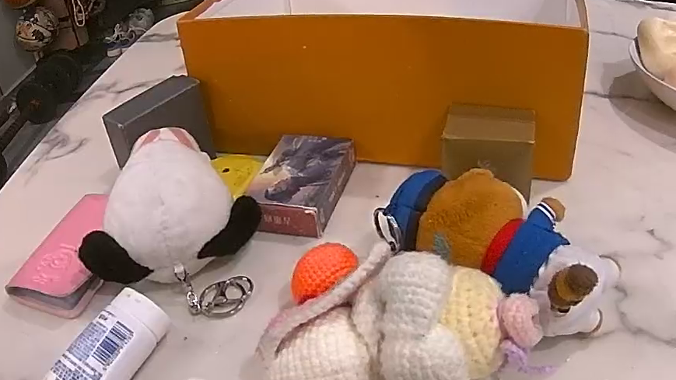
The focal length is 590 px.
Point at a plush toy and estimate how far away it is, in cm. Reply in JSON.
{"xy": [170, 214], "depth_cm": 31.1}
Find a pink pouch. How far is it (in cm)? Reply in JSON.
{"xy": [54, 281], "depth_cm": 31.9}
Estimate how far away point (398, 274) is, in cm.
23.3
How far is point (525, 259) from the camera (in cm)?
28.0
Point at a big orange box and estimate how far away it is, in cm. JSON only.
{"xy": [365, 47], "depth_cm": 36.6}
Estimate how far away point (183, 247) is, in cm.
31.7
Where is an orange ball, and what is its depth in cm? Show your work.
Position in the image: (330, 260)
Edges: (291, 291), (348, 248)
Span in the image = sqrt((348 - 291)^2 + (291 - 248)^2) = 71 px
Actual span: about 3.7 cm
Depth = focal length * actual span / span in the image = 590 * 3.7 / 71 = 30.7 cm
